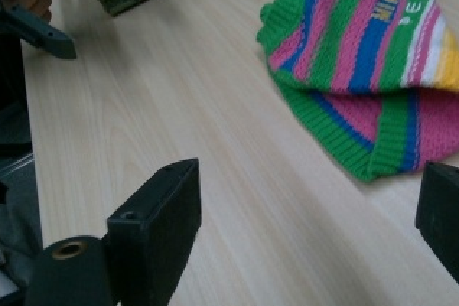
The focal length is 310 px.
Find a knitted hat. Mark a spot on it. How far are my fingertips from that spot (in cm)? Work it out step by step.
Where the fingertips would meet: pixel (302, 178), depth ≈ 11.2 cm
Knitted hat: pixel (371, 71), depth ≈ 19.3 cm
Ahead = object depth - fingertip depth = 19.3 - 11.2 = 8.1 cm
Right of the fingertips ≈ 4.9 cm
Down from the fingertips ≈ -6.0 cm
Total distance = sqrt(ahead^2 + right^2 + down^2) = sqrt(8.1^2 + 4.9^2 + (-6.0)^2) = 11.2 cm
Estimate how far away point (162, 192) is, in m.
0.07
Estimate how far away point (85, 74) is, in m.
0.30
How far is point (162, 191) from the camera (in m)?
0.08
